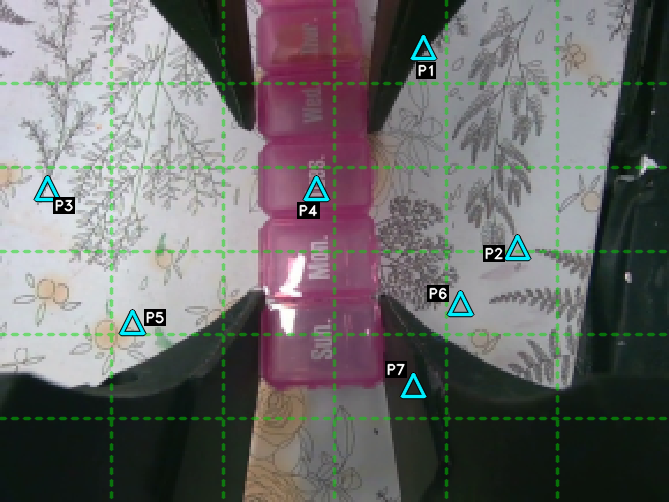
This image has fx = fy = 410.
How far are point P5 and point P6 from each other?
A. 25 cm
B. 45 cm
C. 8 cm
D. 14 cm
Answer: D. 14 cm
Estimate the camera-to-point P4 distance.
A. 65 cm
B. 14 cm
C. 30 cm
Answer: B. 14 cm
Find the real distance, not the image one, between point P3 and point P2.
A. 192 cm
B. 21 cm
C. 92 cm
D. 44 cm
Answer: B. 21 cm
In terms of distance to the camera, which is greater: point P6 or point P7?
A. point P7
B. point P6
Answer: B. point P6
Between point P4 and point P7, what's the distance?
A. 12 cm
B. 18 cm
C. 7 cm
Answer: C. 7 cm
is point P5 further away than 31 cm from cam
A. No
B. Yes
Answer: A. No
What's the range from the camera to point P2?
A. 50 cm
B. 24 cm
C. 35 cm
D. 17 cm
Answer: D. 17 cm
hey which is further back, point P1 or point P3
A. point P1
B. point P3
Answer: B. point P3
